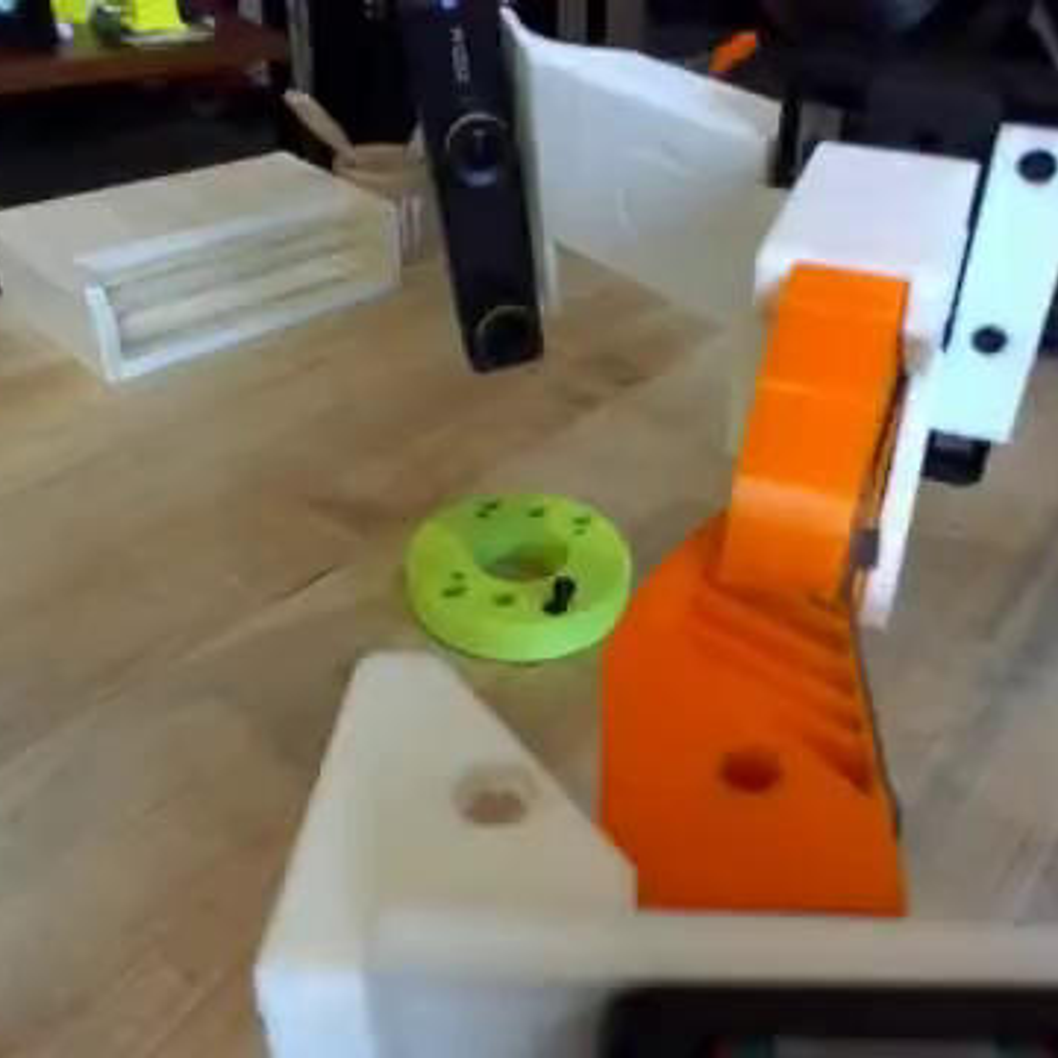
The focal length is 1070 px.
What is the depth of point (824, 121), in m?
0.231
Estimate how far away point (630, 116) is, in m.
0.284
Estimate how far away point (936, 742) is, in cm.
39.5
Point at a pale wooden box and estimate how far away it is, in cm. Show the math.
Position in the image: (157, 268)
Opposite edges: (15, 305), (394, 224)
Size in the image = √((394 - 15)² + (305 - 224)²) = 388 px
Real size ≈ 20.7 cm
Depth = focal length · real size / size in the image = 1070 · 20.7 / 388 = 57.1 cm
